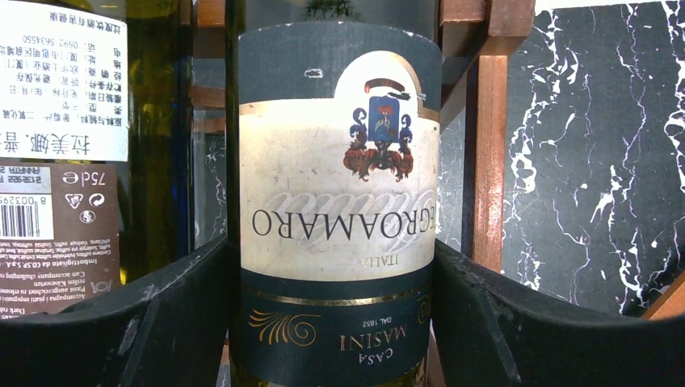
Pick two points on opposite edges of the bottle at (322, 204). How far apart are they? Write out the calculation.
True span ~ 5.9 cm
Opposite edges: (239, 203), (436, 206)
Span in pixels = sqrt((436 - 239)**2 + (206 - 203)**2) = 197 px
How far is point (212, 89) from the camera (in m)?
0.274
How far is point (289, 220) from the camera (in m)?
0.094
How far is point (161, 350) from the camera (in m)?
0.077
